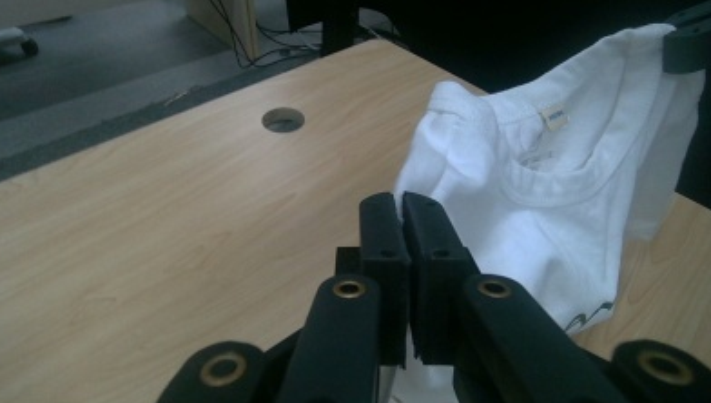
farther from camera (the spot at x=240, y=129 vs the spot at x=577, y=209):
the spot at x=240, y=129
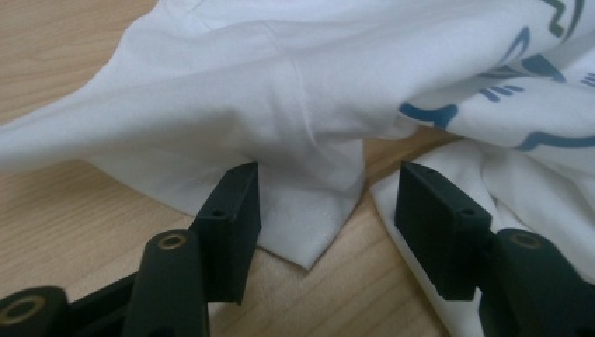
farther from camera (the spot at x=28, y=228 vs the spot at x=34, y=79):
the spot at x=34, y=79
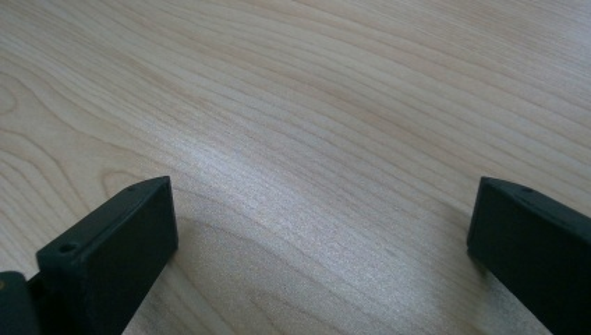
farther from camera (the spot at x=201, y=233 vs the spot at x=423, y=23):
the spot at x=423, y=23
